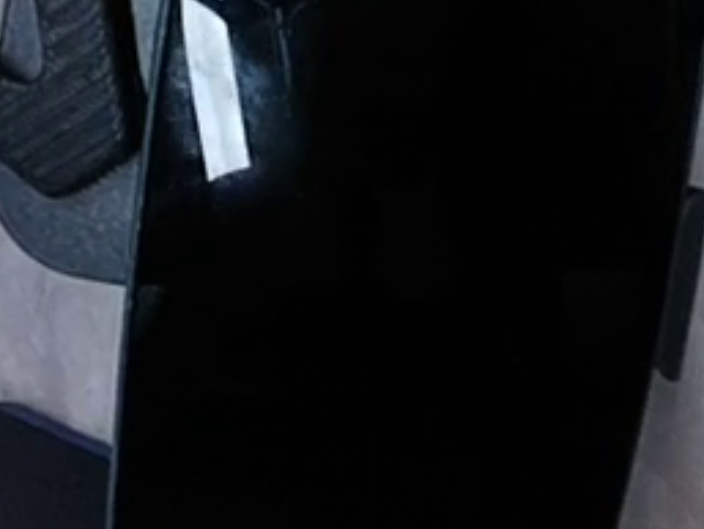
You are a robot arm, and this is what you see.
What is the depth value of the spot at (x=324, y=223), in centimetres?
I'd estimate 12.1 centimetres.
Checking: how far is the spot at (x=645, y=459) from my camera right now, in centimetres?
20.5 centimetres from the camera.
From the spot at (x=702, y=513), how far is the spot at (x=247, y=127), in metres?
0.138 metres
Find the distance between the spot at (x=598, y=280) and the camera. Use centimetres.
I'd estimate 12.1 centimetres.
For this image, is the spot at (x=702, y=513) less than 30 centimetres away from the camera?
yes
